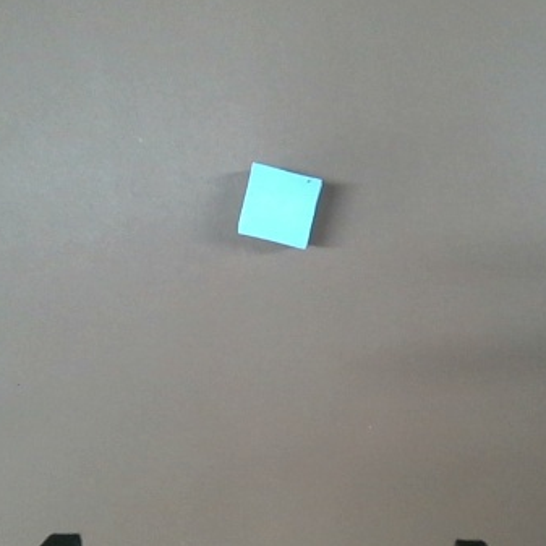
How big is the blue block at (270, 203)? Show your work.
Actual size ≈ 5.9 cm
Endpoints: (245, 198), (315, 214)
Size in the image = √((315 − 245)² + (214 − 198)²) = 72 px
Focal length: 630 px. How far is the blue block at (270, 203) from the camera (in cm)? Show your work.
Distance from the camera = focal length × actual size ÷ size in the image = 630 × 5.9 ÷ 72 = 51.6 cm
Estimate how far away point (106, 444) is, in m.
0.632
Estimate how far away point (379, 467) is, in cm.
62.6
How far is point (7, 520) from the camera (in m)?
0.653
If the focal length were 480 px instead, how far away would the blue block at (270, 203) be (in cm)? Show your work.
Distance from the camera = focal length × actual size ÷ size in the image = 480 × 5.9 ÷ 72 = 39.3 cm
